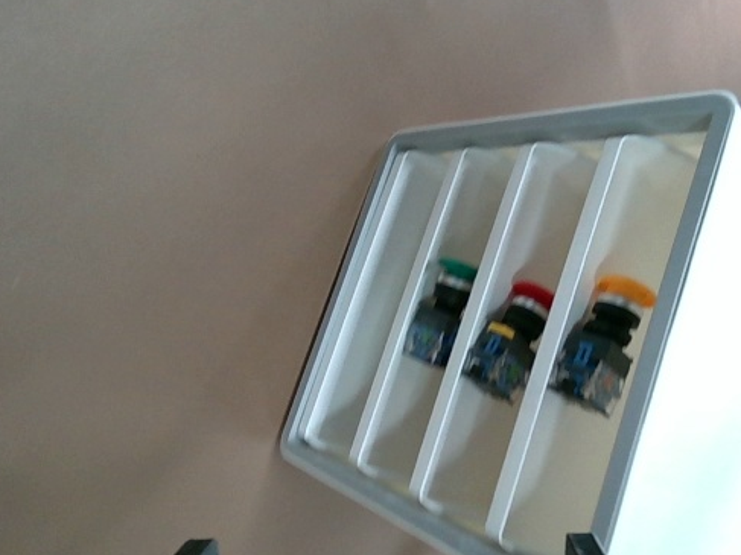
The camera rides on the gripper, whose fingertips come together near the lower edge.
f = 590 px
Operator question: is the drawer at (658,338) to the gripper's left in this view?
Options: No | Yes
No
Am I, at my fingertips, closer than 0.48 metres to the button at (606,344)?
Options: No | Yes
Yes
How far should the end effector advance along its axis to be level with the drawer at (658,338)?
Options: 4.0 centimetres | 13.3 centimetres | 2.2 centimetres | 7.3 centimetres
13.3 centimetres
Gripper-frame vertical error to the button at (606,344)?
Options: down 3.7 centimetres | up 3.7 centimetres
up 3.7 centimetres
